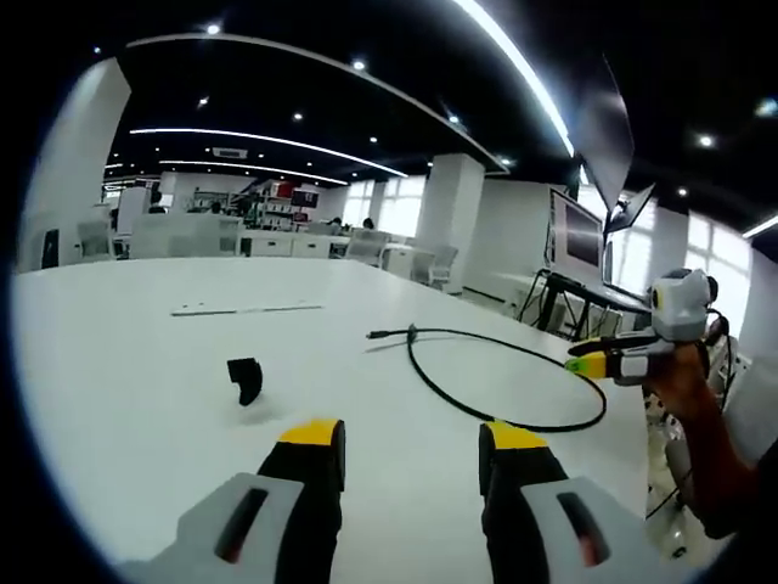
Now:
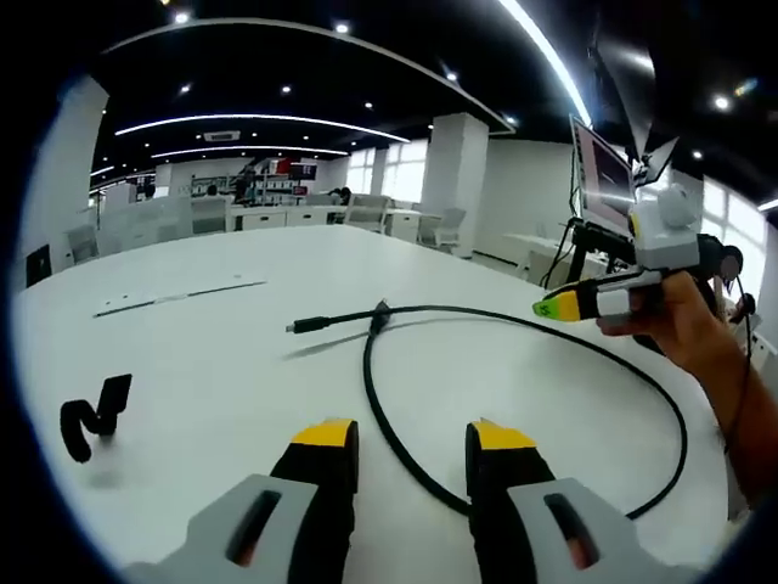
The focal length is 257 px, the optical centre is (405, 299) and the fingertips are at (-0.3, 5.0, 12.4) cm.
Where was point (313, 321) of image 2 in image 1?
[383, 332]
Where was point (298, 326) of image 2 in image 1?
[372, 335]
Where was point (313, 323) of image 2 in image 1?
[382, 333]
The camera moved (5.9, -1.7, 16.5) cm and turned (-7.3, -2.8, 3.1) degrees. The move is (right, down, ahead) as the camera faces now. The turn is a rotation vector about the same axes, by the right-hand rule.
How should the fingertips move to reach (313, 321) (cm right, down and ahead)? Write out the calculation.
Match in image 1: (383, 332)
Lens distortion: small
Corrected for the turn = (383, 332) rotated by (7.3, 2.8, -3.1) degrees = (397, 300)
Parallax in x = 397 - 313 = 84 px
Pixels from centre = 397 - 405 = -8 px
Depth = (focal length · move right - pixels from centre · move ahead) / parallax = (257 · 5.9 - (-8) · 16.5) / 84 = (1516.3 - (-132)) / 84 = 1648.3 / 84 = 19.6 cm
Right of the camera ≈ -7.4 cm
Down from the camera ≈ 1.8 cm
From the fingertips = (right, down, depth) - fingertips = (-7.4, 1.8, 19.6) - (-0.3, 5.0, 12.4) = (-7.1, -3.2, 7.2) cm
Between the fingers? no
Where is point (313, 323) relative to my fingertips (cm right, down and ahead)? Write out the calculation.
Match in image 1: (382, 333)
Lens distortion: small
Corrected for the turn = (382, 333) rotated by (7.3, 2.8, -3.1) degrees = (396, 301)
Parallax in x = 396 - 313 = 83 px
Pixels from centre = 396 - 405 = -9 px
Depth = (focal length · move right - pixels from centre · move ahead) / parallax = (257 · 5.9 - (-9) · 16.5) / 83 = (1516.3 - (-148.5)) / 83 = 1664.8 / 83 = 20.1 cm
Right of the camera ≈ -7.6 cm
Down from the camera ≈ 2.0 cm
From the fingertips = (right, down, depth) - fingertips = (-7.6, 2.0, 20.1) - (-0.3, 5.0, 12.4) = (-7.3, -3.0, 7.7) cm
Between the fingers? no
